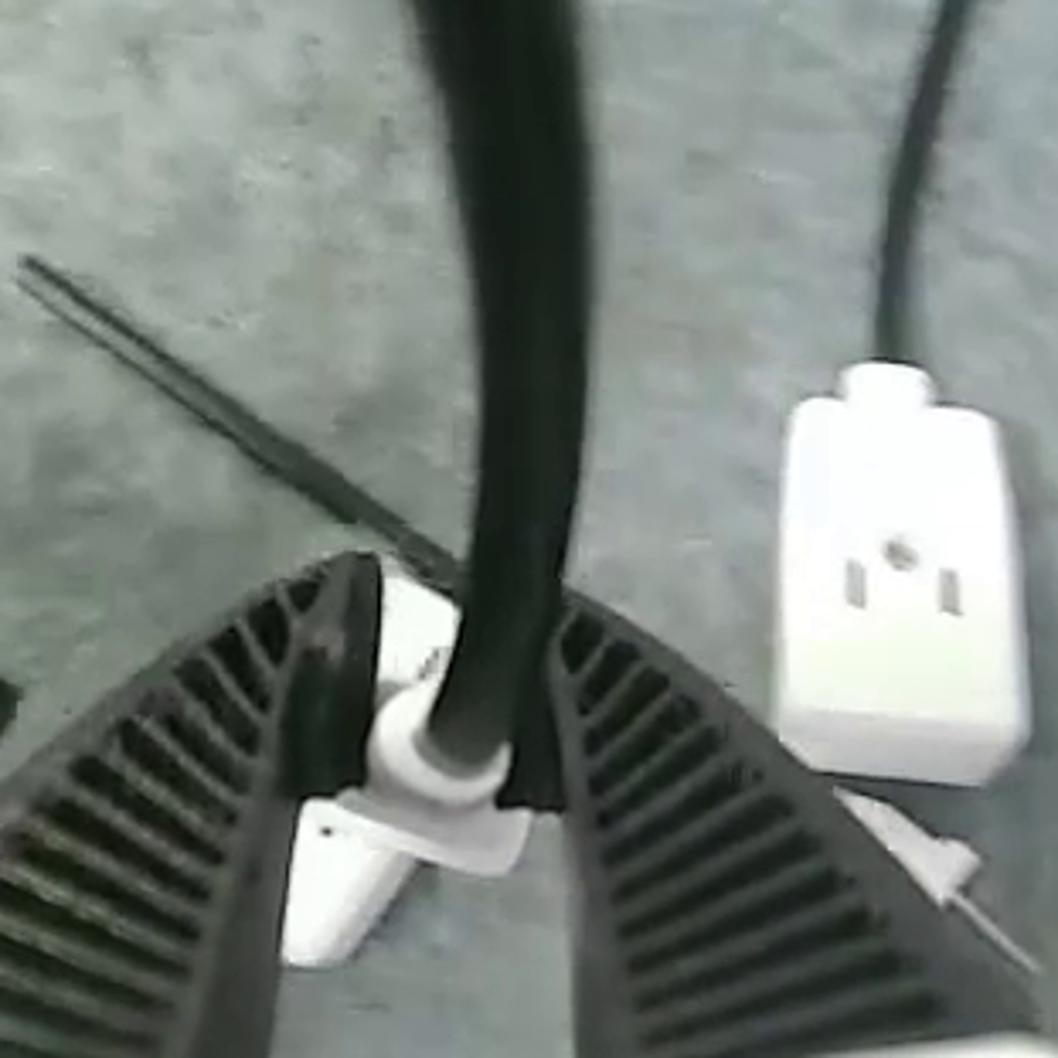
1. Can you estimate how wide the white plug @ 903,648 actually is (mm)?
31mm
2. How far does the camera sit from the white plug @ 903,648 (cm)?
19.7cm
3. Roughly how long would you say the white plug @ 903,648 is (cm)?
5.9cm
